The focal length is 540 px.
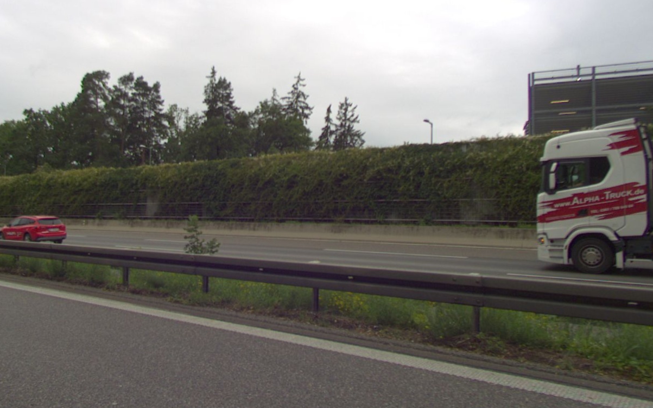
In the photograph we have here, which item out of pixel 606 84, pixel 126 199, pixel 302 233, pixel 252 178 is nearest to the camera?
pixel 302 233

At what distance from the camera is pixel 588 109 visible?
2337 inches

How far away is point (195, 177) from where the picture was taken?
37.1m

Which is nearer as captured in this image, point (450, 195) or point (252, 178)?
point (450, 195)

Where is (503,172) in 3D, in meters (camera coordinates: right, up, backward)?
(7.97, 1.41, -26.35)

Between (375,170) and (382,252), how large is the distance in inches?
271

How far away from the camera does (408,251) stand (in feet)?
80.3

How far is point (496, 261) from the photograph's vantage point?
2006cm

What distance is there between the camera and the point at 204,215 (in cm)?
3717

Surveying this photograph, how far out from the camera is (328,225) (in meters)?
31.6

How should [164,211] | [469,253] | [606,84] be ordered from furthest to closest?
[606,84]
[164,211]
[469,253]

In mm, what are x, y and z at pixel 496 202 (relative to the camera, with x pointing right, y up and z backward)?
(7715, 90, -26642)

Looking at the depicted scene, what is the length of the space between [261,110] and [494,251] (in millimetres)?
55707

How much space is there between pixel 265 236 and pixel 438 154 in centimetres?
1049

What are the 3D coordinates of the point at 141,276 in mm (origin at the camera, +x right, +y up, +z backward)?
(-3585, -1389, -10158)

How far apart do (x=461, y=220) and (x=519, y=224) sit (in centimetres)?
273

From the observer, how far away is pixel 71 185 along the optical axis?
4492 centimetres

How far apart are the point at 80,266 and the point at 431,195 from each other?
21.3m

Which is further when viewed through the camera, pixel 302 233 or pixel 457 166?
pixel 302 233

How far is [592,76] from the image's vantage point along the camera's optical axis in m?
50.6

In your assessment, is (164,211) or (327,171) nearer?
(327,171)

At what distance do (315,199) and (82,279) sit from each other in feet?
73.3

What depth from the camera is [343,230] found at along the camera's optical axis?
28744 mm
